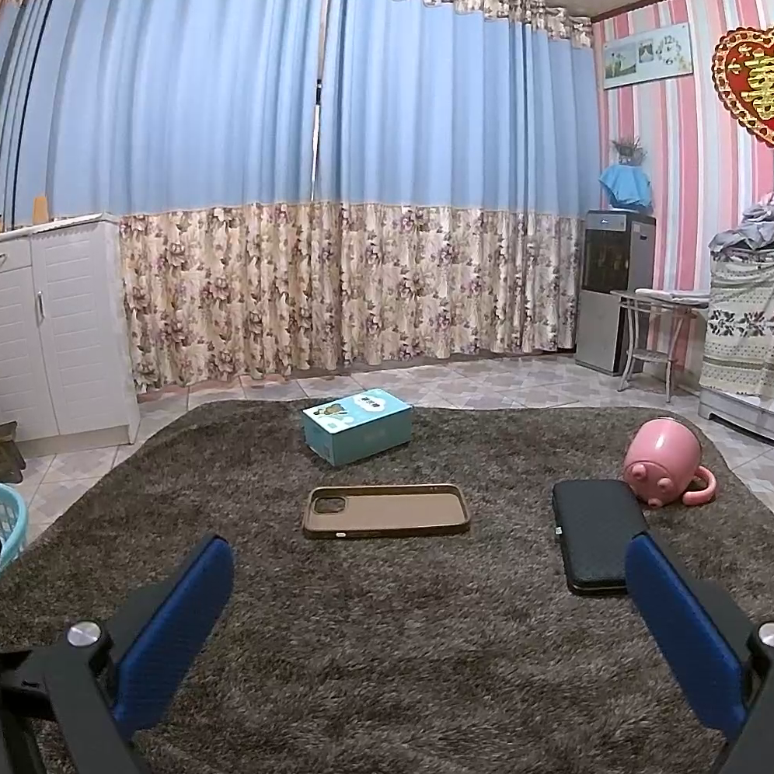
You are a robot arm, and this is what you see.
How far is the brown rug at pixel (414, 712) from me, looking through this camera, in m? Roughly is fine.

0.22 metres

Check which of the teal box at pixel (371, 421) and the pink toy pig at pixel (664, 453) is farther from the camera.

the teal box

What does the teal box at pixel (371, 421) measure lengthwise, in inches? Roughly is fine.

5 inches

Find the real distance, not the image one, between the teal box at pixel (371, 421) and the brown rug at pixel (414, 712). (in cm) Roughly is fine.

34 centimetres

